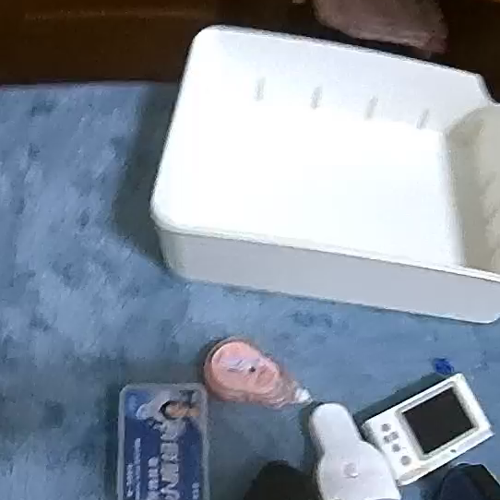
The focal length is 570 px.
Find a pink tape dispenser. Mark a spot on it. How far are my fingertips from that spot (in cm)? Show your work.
Where the fingertips would meet: at (200, 458), depth ≈ 13.1 cm
Pink tape dispenser: at (237, 369), depth ≈ 39.9 cm
Ahead = object depth - fingertip depth = 39.9 - 13.1 = 26.8 cm
Right of the fingertips ≈ 2.6 cm
Down from the fingertips ≈ 0.6 cm
Straight-line distance = sqrt(ahead^2 + right^2 + down^2) = sqrt(26.8^2 + 2.6^2 + 0.6^2) = 26.9 cm
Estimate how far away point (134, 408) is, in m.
0.367
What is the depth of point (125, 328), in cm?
42.7
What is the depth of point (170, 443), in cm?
35.6
